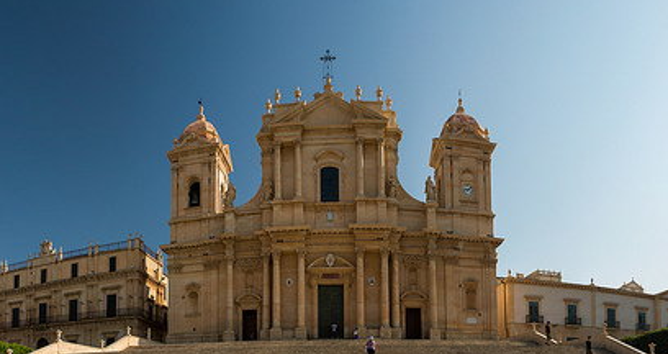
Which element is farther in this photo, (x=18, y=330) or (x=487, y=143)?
(x=18, y=330)

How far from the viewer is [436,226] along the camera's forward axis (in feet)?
122

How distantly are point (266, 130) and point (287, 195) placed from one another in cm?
418

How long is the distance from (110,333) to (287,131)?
1880 cm

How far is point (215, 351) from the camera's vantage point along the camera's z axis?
27408mm

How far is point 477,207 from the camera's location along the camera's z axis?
127 feet

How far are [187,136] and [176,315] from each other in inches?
416

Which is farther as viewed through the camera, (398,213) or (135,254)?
(135,254)

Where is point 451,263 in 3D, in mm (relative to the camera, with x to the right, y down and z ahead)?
(6405, 4715, 36929)

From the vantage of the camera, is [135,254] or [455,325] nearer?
[455,325]

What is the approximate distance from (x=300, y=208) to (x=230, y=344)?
29.6 ft

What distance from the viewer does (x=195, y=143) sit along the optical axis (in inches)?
1584

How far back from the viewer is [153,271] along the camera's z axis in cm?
4763

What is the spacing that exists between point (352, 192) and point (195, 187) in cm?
977

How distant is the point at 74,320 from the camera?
148 feet

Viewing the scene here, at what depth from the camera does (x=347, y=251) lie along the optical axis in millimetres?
36090

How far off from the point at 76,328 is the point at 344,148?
75.0ft

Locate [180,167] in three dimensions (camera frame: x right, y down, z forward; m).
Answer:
(-9.16, -0.53, 40.41)

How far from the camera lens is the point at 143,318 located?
4384cm

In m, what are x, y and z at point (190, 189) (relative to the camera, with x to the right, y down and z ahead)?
(-8.53, 0.74, 40.17)

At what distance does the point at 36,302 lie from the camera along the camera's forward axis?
47.6 metres
